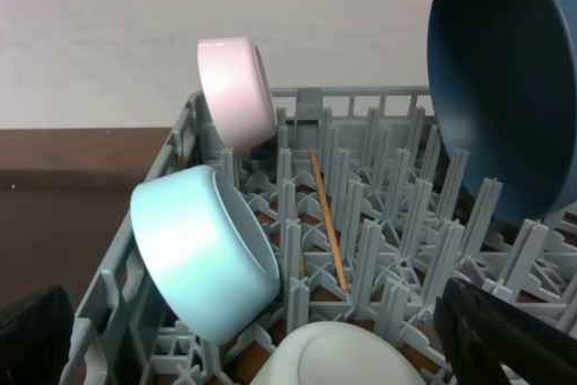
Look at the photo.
Tool tip moves 36cm along its heading. Still short of the dark brown serving tray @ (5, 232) afterwards? Return a boolean.
false
Looking at the image, how far left or right of the fingertips is the dark brown serving tray (centimetres)? Round it. Tell me briefly.
From here, 26cm to the left.
